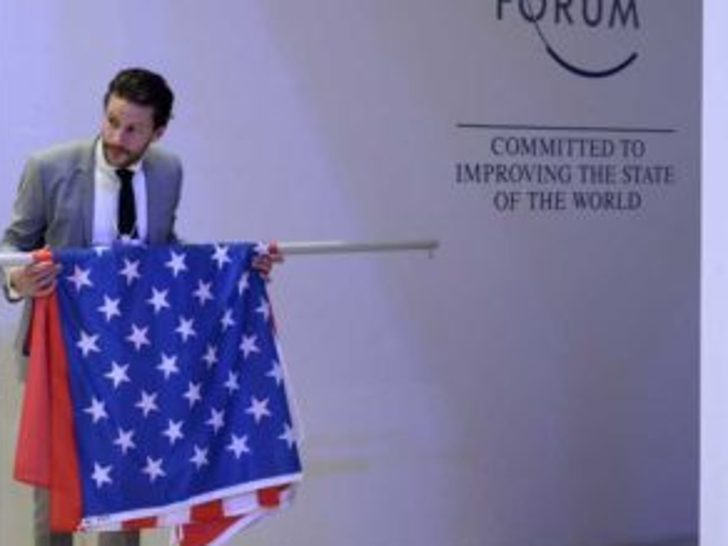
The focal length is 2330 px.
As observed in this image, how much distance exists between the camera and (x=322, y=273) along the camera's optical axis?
8.48 m

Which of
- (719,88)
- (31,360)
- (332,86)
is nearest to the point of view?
(719,88)

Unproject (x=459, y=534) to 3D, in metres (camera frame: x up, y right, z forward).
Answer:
(-1.01, 0.37, 9.02)

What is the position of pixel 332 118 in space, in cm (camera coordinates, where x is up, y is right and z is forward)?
(56, -11, 847)

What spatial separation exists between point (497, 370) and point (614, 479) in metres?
0.86

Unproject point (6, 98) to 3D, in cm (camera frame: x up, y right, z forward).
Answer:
(56, -115, 749)

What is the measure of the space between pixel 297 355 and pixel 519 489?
1321 millimetres

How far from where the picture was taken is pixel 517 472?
9234 millimetres

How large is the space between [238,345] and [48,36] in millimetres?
1299

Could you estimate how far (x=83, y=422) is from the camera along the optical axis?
6659mm

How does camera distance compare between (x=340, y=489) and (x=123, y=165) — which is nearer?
(x=123, y=165)

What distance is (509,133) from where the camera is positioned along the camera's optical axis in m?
9.10

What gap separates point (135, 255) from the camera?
22.3 ft

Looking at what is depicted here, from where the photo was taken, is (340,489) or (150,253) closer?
(150,253)

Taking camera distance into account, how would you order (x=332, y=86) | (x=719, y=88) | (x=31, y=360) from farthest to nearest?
(x=332, y=86)
(x=31, y=360)
(x=719, y=88)

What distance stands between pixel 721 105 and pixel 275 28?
3.03m

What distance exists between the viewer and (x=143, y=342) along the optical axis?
6.82 meters

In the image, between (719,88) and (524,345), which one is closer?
(719,88)

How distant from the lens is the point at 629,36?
9.59 metres

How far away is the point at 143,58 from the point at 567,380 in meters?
2.49

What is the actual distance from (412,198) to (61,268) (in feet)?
7.73

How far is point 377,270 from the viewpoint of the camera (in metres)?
8.64

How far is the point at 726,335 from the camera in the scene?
5.51m
